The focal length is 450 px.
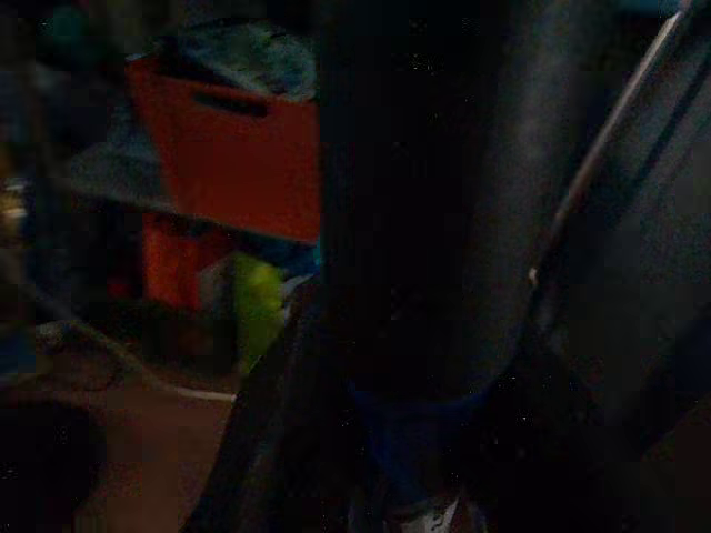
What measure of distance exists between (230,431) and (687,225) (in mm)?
523

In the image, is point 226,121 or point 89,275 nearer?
point 226,121

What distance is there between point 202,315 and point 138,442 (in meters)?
0.295

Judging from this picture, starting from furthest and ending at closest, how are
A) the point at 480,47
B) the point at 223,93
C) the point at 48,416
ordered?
1. the point at 48,416
2. the point at 223,93
3. the point at 480,47

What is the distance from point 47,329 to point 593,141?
113.5 centimetres

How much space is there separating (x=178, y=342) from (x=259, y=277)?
0.273 m

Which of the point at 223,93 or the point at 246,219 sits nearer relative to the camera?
the point at 223,93

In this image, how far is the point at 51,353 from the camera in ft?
3.400

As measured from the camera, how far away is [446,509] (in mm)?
75

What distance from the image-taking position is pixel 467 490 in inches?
2.71

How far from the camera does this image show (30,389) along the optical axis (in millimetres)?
971

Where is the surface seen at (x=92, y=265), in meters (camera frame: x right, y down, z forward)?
(-0.522, 0.004, 0.892)

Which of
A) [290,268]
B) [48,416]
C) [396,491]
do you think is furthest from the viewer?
[48,416]

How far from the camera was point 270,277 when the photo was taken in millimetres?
745

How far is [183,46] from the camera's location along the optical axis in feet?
1.873

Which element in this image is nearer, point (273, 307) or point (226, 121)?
point (226, 121)

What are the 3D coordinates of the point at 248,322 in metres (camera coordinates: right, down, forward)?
(-0.199, 0.110, 0.838)

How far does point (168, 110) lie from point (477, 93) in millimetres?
564

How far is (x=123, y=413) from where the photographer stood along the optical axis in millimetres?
916

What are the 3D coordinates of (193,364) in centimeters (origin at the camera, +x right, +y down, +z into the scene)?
(-33.6, 21.0, 93.4)

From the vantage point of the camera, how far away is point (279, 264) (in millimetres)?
743

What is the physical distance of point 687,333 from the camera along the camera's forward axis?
1.393 ft

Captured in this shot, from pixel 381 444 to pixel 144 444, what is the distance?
96.5 centimetres
